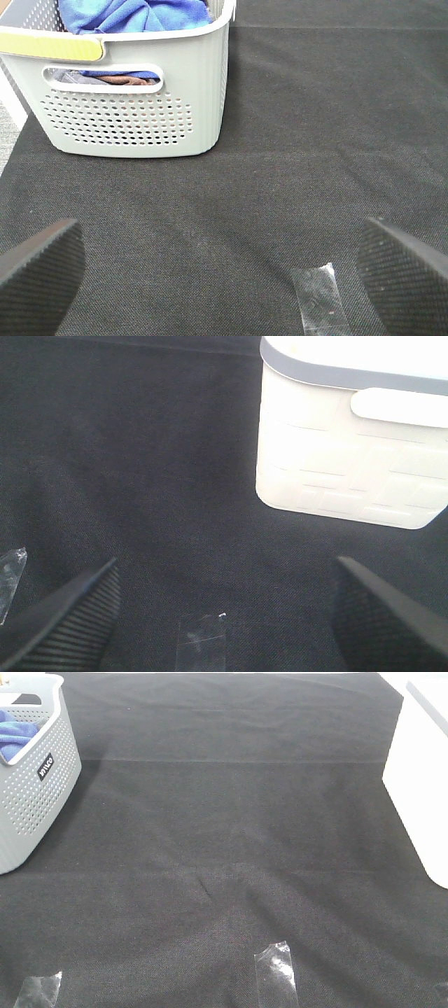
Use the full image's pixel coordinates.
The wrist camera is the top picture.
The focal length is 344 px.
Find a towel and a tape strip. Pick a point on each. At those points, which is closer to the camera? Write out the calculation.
Towel: at (134, 14), depth ≈ 55.0 cm
Tape strip: at (318, 295), depth ≈ 35.3 cm
Depths: 35.3 < 55.0
Answer: tape strip
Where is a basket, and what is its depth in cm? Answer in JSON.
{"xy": [141, 105], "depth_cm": 38.5}
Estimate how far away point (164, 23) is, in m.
0.564
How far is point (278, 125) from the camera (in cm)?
51.4
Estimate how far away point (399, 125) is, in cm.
51.4
